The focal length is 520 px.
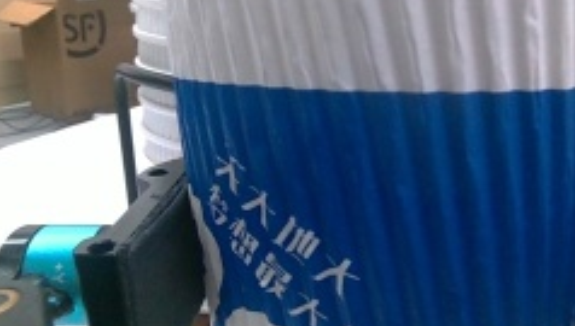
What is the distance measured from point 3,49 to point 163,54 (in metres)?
2.787

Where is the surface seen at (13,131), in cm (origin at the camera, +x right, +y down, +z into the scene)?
(-118.3, -13.3, 238.8)

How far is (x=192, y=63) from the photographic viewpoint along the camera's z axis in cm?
7.2

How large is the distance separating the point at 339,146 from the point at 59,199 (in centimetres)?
38.3

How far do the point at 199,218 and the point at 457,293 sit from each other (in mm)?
40

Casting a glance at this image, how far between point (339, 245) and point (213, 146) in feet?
0.072

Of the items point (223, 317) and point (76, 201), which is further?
point (76, 201)

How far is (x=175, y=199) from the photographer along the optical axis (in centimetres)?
8.3

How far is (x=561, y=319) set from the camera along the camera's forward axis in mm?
70

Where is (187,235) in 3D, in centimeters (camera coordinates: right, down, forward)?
(-1.6, 1.2, 8.4)

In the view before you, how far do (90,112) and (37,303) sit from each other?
2.675 meters

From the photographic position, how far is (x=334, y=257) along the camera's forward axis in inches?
2.61

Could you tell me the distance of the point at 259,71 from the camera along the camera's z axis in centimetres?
6.4

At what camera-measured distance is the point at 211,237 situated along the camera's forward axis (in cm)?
7.9

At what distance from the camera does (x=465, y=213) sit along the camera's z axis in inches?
2.41

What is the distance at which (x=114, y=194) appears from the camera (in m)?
0.412

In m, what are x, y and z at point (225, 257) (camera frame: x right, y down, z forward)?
(-0.009, 0.014, 0.077)

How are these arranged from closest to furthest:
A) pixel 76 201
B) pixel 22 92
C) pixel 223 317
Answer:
1. pixel 223 317
2. pixel 76 201
3. pixel 22 92

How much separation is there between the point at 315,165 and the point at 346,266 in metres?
0.014

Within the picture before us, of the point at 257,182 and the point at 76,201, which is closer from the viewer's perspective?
the point at 257,182

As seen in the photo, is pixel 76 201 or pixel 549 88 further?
pixel 76 201

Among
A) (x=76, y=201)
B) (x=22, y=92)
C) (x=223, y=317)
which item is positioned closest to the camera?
(x=223, y=317)

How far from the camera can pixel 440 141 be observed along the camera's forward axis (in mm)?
59
